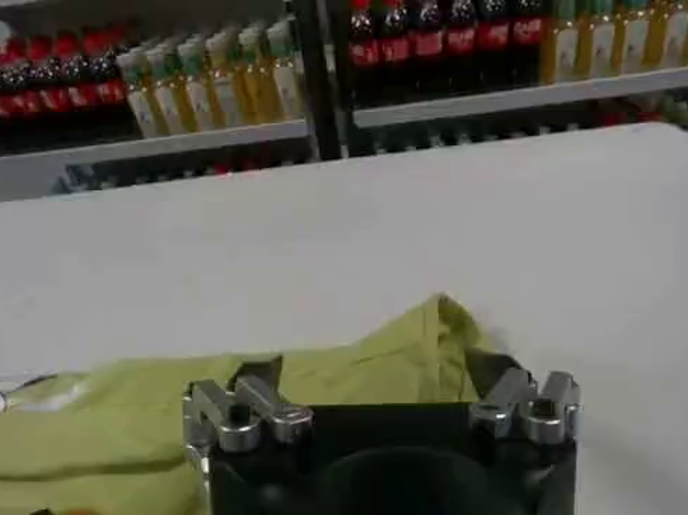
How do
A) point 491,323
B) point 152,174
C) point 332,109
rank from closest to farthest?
point 491,323 < point 332,109 < point 152,174

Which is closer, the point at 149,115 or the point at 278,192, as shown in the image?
the point at 278,192

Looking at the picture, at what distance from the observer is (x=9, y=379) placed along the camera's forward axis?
34.8 cm

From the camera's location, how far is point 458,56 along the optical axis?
3.411 ft

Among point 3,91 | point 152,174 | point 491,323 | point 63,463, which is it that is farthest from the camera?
point 152,174

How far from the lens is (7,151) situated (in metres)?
1.23

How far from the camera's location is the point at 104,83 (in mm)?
1139

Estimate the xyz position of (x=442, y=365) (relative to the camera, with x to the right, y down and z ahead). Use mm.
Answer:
(63, 69, 292)

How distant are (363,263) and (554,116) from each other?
1.06 m

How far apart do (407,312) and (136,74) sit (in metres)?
1.07

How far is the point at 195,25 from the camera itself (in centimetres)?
131.5

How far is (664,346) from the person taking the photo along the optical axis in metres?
0.28

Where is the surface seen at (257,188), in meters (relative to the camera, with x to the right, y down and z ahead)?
(-0.110, -0.088, 0.601)

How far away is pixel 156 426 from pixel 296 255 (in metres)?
0.20

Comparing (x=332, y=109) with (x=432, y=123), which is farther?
(x=432, y=123)

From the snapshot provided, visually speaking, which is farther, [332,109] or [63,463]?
[332,109]

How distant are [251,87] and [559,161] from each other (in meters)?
0.80

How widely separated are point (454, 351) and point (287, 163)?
1097mm

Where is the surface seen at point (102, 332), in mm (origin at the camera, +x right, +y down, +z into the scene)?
(-197, 61, 386)

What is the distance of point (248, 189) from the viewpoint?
60.5 centimetres

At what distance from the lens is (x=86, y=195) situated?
2.225 feet

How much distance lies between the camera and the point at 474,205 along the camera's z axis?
0.48 metres

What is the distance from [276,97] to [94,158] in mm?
499
